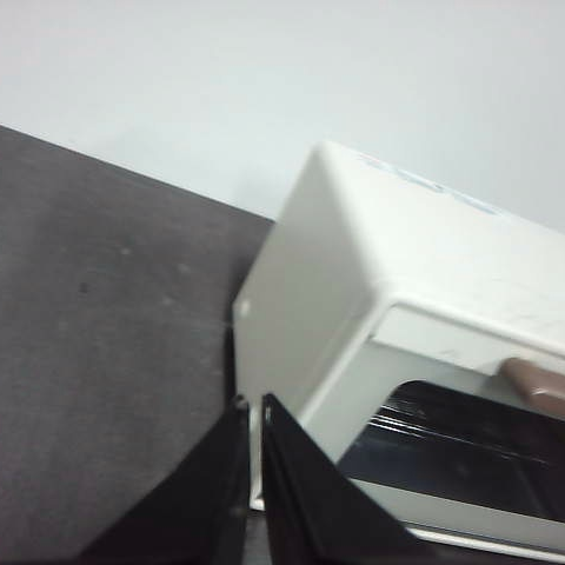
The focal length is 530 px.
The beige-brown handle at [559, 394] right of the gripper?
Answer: yes
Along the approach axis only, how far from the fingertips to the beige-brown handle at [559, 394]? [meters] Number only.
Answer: 0.118
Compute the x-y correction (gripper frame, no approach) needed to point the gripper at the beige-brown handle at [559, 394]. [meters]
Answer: 0.144 right, 0.070 down
